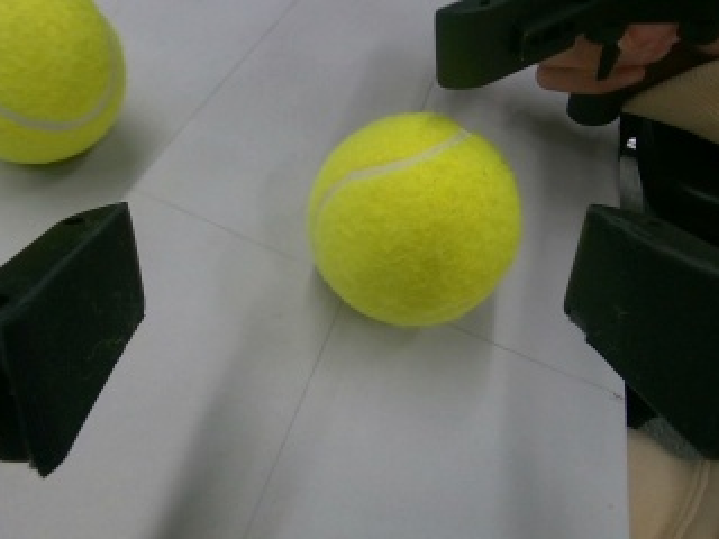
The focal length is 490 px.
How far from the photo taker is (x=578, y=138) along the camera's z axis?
275 millimetres

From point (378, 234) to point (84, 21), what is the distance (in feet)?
0.381

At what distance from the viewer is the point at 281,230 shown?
0.188m

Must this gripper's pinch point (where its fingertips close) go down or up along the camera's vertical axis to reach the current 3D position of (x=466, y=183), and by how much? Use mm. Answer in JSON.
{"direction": "up", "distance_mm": 18}

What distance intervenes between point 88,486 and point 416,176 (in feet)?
0.392

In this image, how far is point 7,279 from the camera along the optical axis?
0.054 m

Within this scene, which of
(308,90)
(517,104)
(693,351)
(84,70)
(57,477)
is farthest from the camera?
(517,104)

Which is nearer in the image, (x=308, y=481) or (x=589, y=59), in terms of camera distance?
(x=308, y=481)

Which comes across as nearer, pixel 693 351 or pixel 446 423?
pixel 693 351

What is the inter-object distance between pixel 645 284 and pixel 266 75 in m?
0.209

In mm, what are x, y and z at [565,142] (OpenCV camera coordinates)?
(110, -68, 270)

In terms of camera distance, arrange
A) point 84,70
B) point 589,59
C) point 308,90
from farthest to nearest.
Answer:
1. point 308,90
2. point 589,59
3. point 84,70

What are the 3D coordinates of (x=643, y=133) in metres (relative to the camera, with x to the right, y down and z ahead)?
(0.149, -0.072, 0.266)

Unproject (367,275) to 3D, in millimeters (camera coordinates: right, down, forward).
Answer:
(2, 2, 138)

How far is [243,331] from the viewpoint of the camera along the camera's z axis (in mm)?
160

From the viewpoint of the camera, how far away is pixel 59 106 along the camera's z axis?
0.476ft

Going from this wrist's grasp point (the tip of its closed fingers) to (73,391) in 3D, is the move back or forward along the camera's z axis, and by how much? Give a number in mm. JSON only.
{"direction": "back", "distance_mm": 47}

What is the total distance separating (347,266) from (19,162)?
0.396 feet

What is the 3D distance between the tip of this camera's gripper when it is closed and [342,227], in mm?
30

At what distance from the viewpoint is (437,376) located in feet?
0.553

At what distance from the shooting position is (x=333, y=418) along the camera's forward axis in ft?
0.495

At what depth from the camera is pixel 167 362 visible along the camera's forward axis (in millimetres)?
147

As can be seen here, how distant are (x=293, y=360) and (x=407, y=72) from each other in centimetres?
18.5

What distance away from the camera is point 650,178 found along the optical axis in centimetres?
24.5

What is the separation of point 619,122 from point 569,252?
0.119 m

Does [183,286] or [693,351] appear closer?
[693,351]

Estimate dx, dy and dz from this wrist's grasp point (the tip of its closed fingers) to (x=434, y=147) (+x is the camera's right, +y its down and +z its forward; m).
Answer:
(0.024, -0.029, 0.026)
